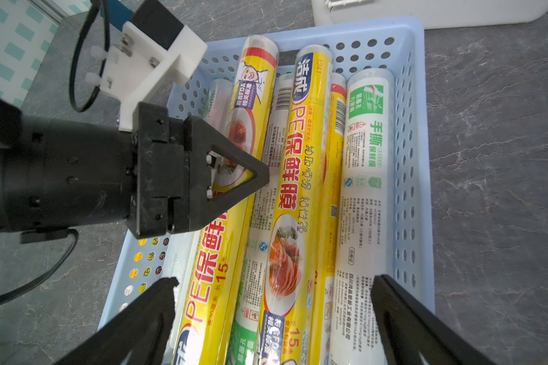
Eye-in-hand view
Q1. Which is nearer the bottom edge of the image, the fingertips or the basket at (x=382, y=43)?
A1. the fingertips

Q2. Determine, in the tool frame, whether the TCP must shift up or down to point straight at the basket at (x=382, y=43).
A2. up

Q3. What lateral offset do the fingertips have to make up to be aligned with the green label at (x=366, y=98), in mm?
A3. right by 94 mm

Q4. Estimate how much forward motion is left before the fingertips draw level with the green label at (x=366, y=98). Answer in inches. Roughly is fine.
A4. about 6 in

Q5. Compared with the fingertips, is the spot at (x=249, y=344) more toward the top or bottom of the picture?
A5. bottom

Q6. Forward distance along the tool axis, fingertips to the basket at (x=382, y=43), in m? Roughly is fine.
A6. about 0.17 m

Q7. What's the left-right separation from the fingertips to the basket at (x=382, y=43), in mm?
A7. right by 107 mm

